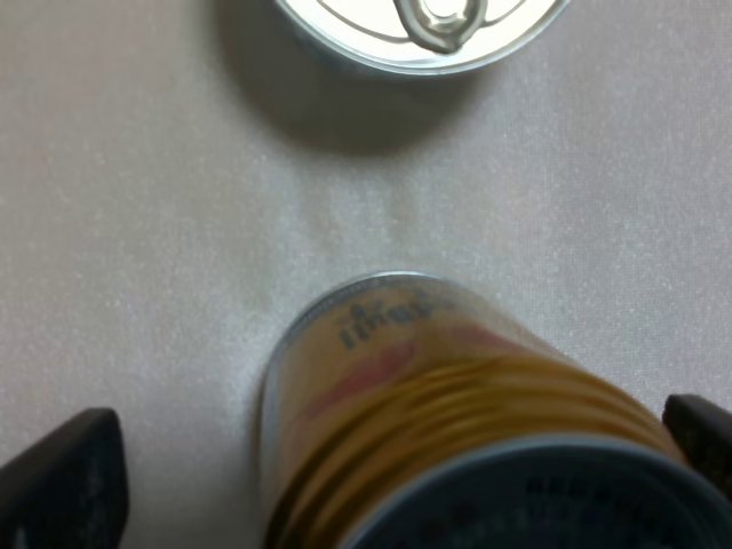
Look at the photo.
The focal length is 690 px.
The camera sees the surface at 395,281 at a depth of 0.159 m.
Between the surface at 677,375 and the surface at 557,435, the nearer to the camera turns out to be the surface at 557,435.
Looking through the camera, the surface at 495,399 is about 0.087 m away.
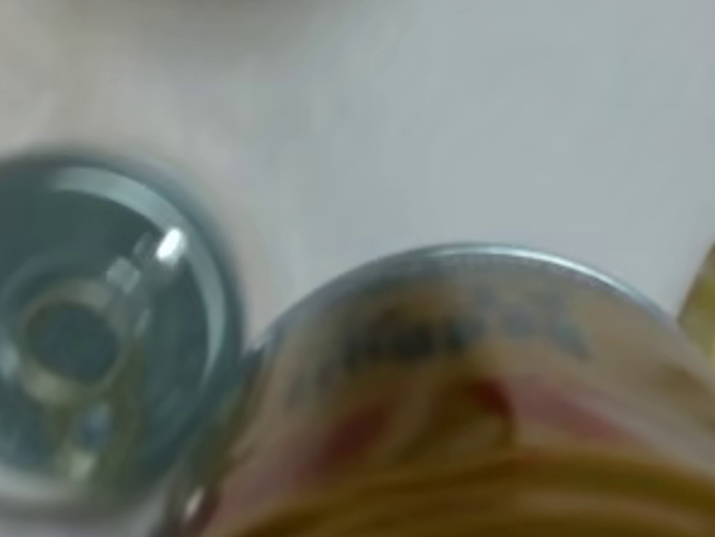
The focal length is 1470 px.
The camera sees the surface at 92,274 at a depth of 0.288 m.
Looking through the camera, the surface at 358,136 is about 0.308 m away.
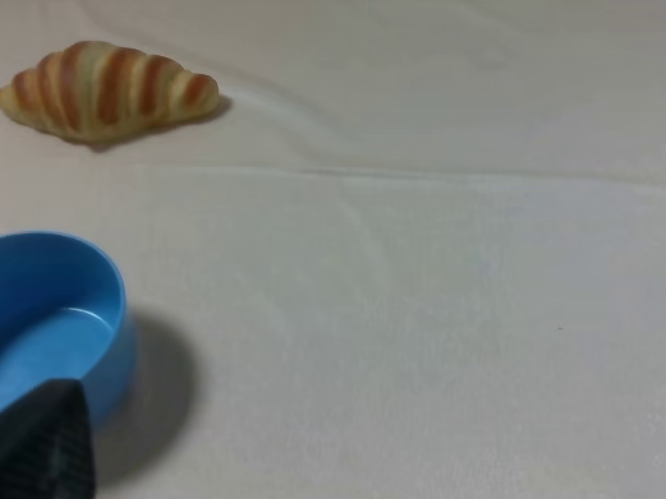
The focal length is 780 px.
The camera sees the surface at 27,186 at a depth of 0.536 m.
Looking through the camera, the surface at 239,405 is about 0.424 m away.
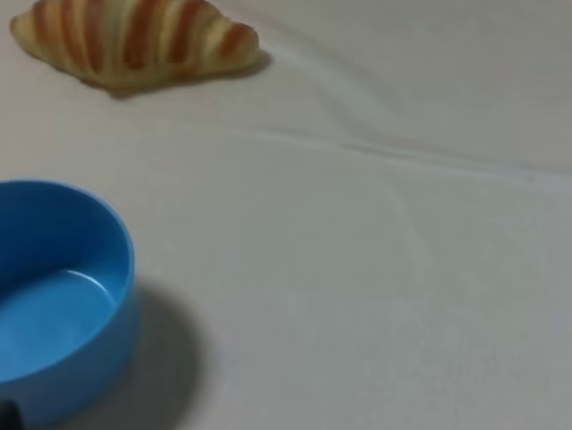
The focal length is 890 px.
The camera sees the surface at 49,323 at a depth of 0.450 m.
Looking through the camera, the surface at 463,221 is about 0.494 m away.
